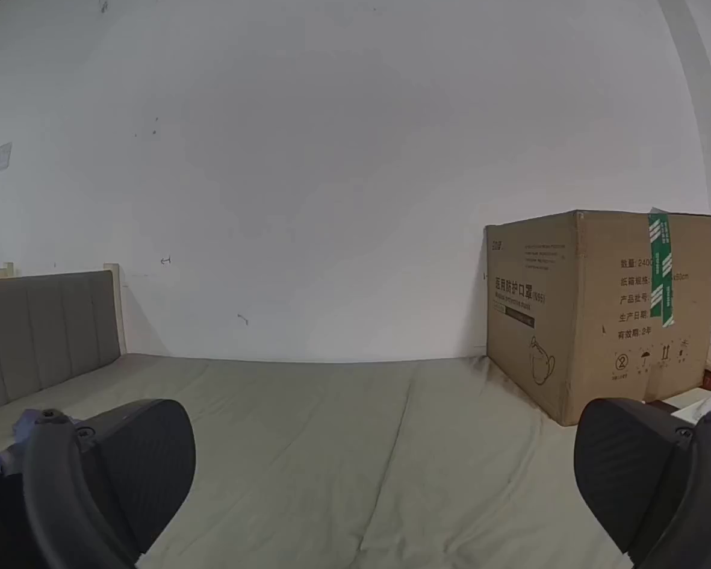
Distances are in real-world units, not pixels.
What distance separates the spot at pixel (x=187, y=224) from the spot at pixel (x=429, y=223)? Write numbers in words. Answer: Ninety-four centimetres
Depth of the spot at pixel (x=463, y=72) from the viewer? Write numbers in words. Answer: One hundred sixteen centimetres
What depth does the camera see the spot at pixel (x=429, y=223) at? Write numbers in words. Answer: One hundred twenty-three centimetres
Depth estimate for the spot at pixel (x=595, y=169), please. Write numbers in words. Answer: One hundred eighteen centimetres
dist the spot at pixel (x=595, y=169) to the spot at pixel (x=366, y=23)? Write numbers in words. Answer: One hundred eighteen centimetres
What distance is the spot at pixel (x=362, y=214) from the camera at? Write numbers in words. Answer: One hundred twenty-three centimetres
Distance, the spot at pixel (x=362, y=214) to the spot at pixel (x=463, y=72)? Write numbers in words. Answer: Seventy-three centimetres
